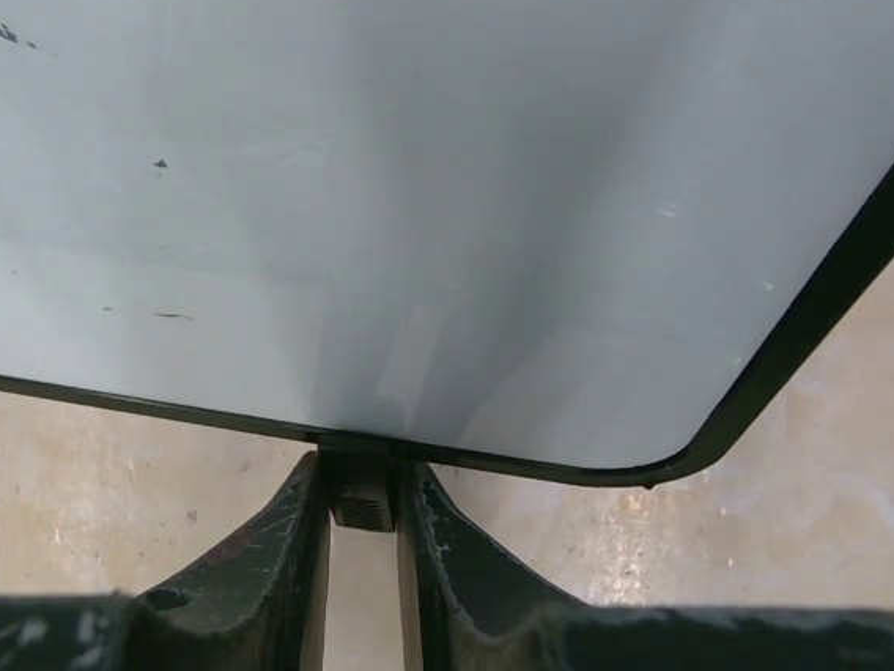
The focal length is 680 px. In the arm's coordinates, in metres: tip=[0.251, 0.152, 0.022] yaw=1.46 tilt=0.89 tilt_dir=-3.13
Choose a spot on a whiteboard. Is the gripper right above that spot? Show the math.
Whiteboard: pixel (447, 218)
Where the gripper would land: (367, 467)
Error right in the picture ~ 0.020 m
Error up in the picture ~ 0.036 m
Picture right, in the arm's axes = (cos(yaw), sin(yaw)) = (cos(1.46), sin(1.46)) = (0.111, 0.994)
Picture up, in the arm's axes = (-sin(yaw), cos(yaw)) = (-0.994, 0.111)
Move = error right * picture right + error up * picture up = 0.020 * (0.111, 0.994) + 0.036 * (-0.994, 0.111) = (-0.034, 0.024) m
New position = tip + move = (0.251, 0.152) + (-0.034, 0.024) = (0.217, 0.176) m
Length of the move = sqrt((-0.034)**2 + 0.024**2) = 0.042 m
Lined up (within 0.02 m)? 0.042 >= 0.02, so no
